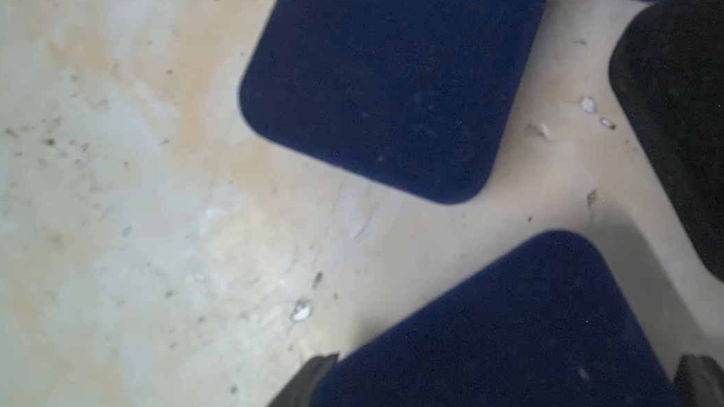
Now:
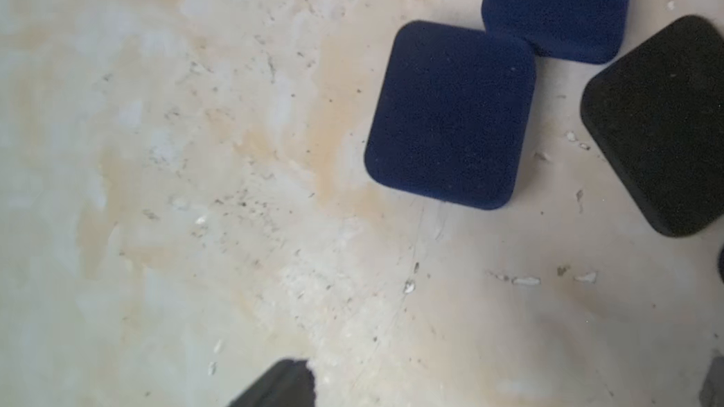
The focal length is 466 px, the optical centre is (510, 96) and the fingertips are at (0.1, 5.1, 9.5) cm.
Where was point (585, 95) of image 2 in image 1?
[626, 38]
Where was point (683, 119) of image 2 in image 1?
out of view
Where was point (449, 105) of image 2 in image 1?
[397, 20]
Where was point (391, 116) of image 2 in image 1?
[294, 25]
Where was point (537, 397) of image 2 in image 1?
out of view
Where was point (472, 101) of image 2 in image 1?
[436, 18]
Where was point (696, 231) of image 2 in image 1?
out of view
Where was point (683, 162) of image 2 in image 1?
out of view
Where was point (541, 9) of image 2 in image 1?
out of view
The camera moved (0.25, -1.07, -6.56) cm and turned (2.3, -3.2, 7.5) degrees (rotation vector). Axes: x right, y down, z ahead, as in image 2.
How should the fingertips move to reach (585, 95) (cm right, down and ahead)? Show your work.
In image 1: (626, 38)
Lens distortion: small
Without the rotation = (626, 38) rotated by (-2.3, 3.2, -7.5) degrees = (646, 40)
Parallax in x = 646 - 585 = 61 px
Pixels from centre = 646 - 510 = 136 px
Depth = (focal length * move right - pixels from centre * move ahead) / parallax = (466 * 0.25 - 136 * (-6.56)) / 61 = (116.5 - (-892.16)) / 61 = 1008.66 / 61 = 16.5 cm
Right of the camera = (x - centre x) * depth / focal length = (585 - 510) * 16.5 / 466 = 2.7 cm
Down from the camera = (y - centre y) * depth / focal length = (95 - 96) * 16.5 / 466 = 0.0 cm
From the fingertips = (right, down, depth) - fingertips = (2.7, 0.0, 16.5) - (0.1, 5.1, 9.5) = (2.6, -5.1, 7.0) cm
Between the fingers? no
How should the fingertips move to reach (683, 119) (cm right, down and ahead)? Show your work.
In image 1: out of view, so can't triangulate
Estimated depth: about 15.3 cm
Right of the camera = (x - centre x) * depth / focal length = (683 - 510) * 15.3 / 466 = 5.7 cm
Down from the camera = (y - centre y) * depth / focal length = (119 - 96) * 15.3 / 466 = 0.8 cm
From the fingertips = (right, down, depth) - fingertips = (5.7, 0.8, 15.3) - (0.1, 5.1, 9.5) = (5.6, -4.3, 5.8) cm
Between the fingers? no
